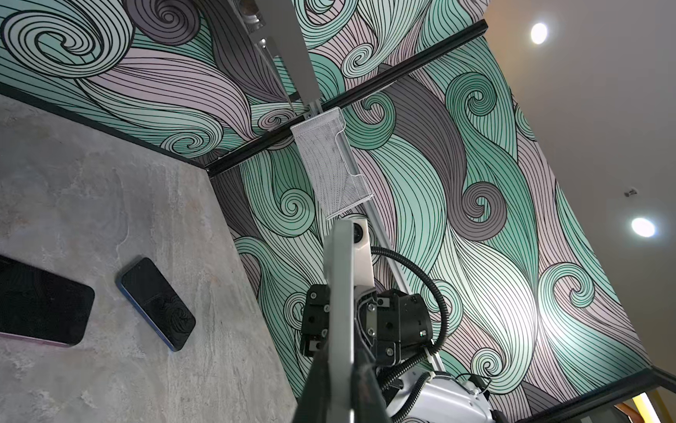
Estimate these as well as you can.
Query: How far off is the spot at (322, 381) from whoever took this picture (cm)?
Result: 7.6
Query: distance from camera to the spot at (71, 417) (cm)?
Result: 27.6
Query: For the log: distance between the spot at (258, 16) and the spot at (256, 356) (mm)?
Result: 642
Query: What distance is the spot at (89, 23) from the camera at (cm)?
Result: 36.5
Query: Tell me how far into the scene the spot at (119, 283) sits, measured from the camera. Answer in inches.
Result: 15.1
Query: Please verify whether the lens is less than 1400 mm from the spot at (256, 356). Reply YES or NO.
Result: YES.
